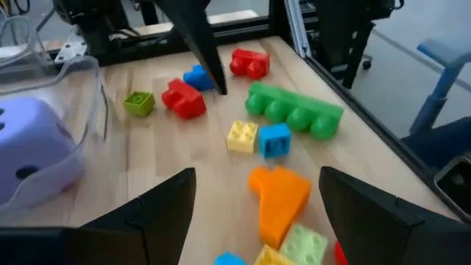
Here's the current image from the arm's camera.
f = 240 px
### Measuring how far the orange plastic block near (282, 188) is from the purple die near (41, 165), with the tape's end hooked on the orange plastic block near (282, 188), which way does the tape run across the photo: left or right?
left

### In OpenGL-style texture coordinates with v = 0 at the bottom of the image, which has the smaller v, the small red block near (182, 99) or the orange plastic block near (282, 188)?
the orange plastic block

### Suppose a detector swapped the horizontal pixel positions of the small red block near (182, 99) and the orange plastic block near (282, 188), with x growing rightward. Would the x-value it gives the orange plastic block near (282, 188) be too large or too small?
too small

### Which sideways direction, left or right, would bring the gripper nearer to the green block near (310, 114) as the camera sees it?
right

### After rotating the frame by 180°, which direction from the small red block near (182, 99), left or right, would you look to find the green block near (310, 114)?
left

